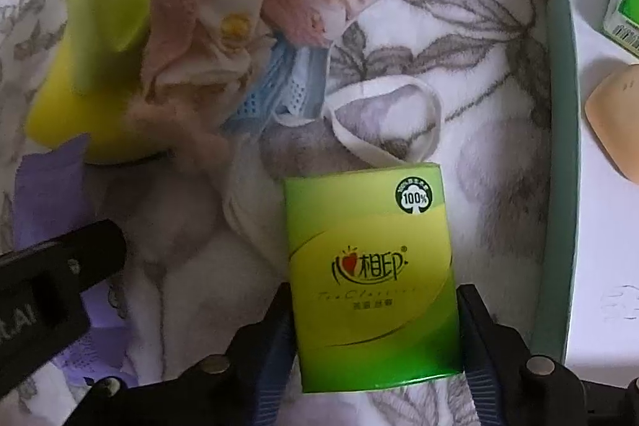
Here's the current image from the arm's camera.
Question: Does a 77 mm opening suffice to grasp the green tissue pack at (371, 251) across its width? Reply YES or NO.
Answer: YES.

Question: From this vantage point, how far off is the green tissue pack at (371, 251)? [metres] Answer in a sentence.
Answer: The green tissue pack at (371, 251) sits 0.102 m from the camera.

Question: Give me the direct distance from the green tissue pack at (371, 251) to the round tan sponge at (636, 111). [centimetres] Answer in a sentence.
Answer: The distance of the green tissue pack at (371, 251) from the round tan sponge at (636, 111) is about 11.0 cm.

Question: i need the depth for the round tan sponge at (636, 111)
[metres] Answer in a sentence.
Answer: In this image, the depth of the round tan sponge at (636, 111) is roughly 0.115 m.

